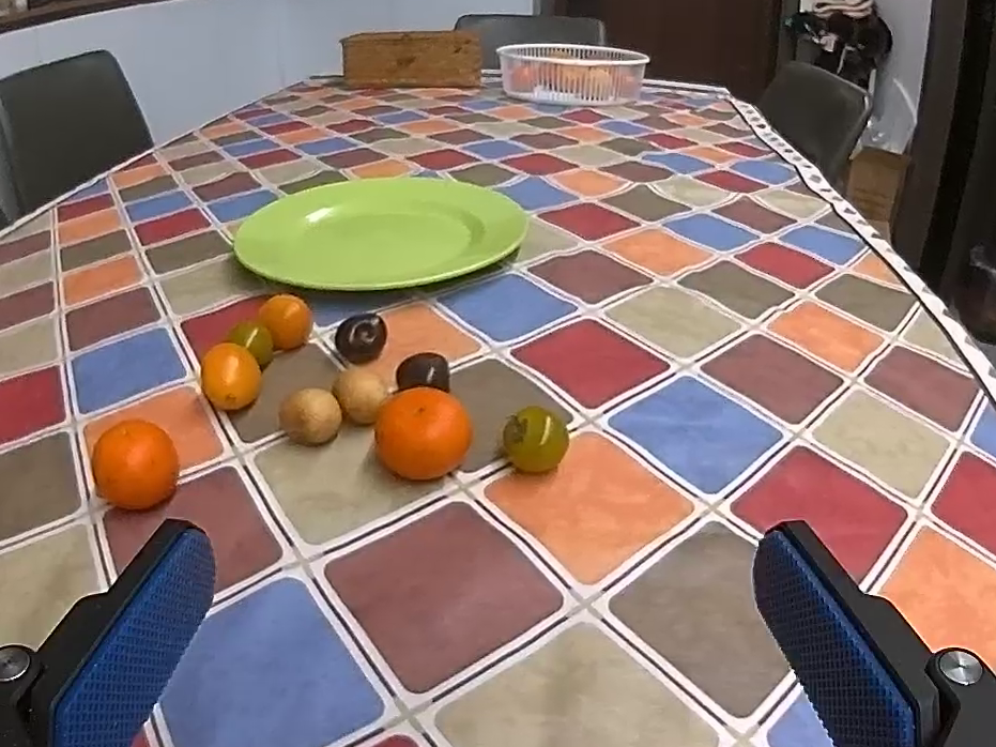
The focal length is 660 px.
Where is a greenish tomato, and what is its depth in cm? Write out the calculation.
Location: (537, 439)
Edges: (502, 436), (570, 446)
Span in pixels = √((570 − 502)² + (446 − 436)²) = 69 px
Real span ≈ 2.9 cm
Distance = focal length × real span ÷ span in pixels = 660 × 2.9 ÷ 69 = 27.7 cm
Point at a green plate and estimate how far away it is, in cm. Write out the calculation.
Location: (382, 233)
Edges: (232, 241), (528, 227)
Span in pixels = √((528 − 232)² + (241 − 227)²) = 296 px
Real span ≈ 21.9 cm
Distance = focal length × real span ÷ span in pixels = 660 × 21.9 ÷ 296 = 48.8 cm
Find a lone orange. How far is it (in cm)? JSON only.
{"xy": [136, 463], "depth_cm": 24.3}
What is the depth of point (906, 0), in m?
1.654
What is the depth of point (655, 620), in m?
0.214
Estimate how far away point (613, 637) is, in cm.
20.9
